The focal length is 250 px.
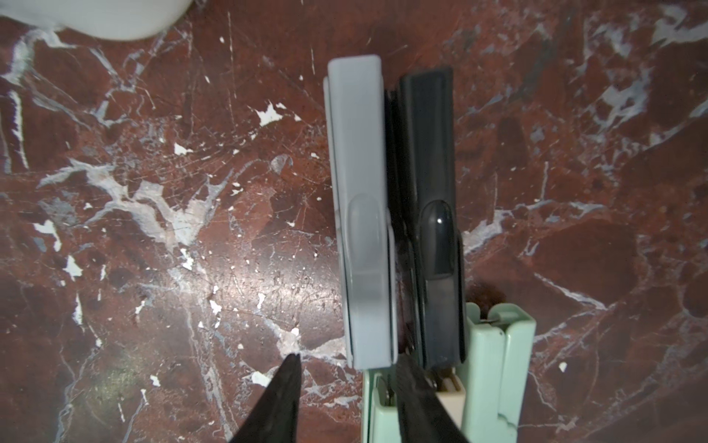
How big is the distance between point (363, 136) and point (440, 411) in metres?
0.088

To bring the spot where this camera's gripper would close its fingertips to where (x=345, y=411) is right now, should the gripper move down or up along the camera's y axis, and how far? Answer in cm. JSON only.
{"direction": "down", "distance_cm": 7.4}

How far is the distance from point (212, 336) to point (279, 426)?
0.114 metres

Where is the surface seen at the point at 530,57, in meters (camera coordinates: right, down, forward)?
(0.095, -0.079, 0.127)

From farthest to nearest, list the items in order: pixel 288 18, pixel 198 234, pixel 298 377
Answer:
pixel 198 234 → pixel 288 18 → pixel 298 377

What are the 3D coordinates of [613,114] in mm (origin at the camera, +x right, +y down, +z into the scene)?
(146, -55, 135)

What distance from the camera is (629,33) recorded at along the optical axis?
126mm

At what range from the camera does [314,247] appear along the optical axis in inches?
5.79

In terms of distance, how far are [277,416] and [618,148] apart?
0.206 metres

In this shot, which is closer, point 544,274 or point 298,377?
point 298,377

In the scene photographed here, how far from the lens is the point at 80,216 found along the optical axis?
0.453 ft

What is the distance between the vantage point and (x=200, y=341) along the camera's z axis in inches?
6.26

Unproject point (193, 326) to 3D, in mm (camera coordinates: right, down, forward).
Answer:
(-96, 60, 156)

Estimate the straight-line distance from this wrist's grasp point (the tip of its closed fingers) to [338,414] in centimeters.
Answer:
11.1

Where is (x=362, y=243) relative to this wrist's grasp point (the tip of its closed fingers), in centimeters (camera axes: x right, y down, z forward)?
(0.7, -4.2, 1.7)

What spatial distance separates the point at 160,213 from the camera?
0.457ft

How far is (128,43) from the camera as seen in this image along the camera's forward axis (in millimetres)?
119

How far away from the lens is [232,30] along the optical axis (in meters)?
0.119

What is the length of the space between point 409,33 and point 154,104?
5.19 inches

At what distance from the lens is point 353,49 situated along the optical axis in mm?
123

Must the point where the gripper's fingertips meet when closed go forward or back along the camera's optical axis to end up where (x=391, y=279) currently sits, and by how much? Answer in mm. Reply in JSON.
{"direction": "forward", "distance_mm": 26}

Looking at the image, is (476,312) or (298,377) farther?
(476,312)

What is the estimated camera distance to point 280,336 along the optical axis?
0.525 feet

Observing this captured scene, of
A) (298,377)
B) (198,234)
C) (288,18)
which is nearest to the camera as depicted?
(298,377)

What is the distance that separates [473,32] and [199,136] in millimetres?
147

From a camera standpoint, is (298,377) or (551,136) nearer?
(298,377)

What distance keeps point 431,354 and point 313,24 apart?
16.6 centimetres
